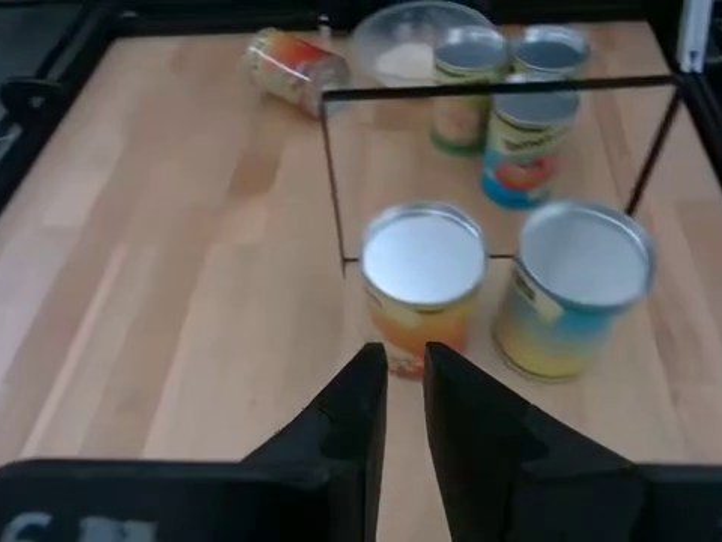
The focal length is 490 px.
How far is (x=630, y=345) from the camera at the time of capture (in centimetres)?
36.9

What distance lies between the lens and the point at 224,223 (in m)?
0.47

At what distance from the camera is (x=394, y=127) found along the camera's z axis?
1.753 feet

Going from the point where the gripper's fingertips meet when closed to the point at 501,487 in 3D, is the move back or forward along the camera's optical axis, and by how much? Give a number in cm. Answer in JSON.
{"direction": "back", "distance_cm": 4.8}

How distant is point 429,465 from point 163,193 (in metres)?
0.38

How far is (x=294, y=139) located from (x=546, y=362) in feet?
1.20

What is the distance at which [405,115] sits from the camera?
0.55 meters

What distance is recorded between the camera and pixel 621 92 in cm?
54.2

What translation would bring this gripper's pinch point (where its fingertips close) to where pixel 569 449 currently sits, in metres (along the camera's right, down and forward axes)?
(0.017, 0.002, -0.048)

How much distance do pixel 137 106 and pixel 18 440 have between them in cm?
40.4

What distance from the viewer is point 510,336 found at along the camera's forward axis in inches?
11.70

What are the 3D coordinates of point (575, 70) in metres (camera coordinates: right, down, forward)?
(0.183, -0.171, 0.416)

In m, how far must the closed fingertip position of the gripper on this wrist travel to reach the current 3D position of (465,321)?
0.17

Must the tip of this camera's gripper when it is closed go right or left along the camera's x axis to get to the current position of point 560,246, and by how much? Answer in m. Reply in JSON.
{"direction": "right", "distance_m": 0.096}

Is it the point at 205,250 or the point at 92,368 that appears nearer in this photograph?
the point at 92,368

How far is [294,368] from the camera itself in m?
0.38

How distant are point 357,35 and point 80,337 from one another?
431mm

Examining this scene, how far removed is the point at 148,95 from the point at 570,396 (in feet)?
1.90

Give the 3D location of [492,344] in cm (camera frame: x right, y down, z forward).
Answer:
(8.9, 4.9, 33.0)

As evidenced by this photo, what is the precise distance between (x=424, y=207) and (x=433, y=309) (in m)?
0.06

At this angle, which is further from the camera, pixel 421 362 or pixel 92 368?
pixel 92 368

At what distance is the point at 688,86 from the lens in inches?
20.82

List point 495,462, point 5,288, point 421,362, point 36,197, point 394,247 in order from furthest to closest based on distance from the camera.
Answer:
point 36,197
point 5,288
point 421,362
point 394,247
point 495,462

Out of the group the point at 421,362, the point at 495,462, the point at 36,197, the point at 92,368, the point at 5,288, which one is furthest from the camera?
the point at 36,197

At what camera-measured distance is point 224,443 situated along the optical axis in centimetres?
34.8

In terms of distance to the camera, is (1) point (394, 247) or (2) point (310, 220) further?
(2) point (310, 220)

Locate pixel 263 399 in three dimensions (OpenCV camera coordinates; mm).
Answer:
(-73, 97, 365)
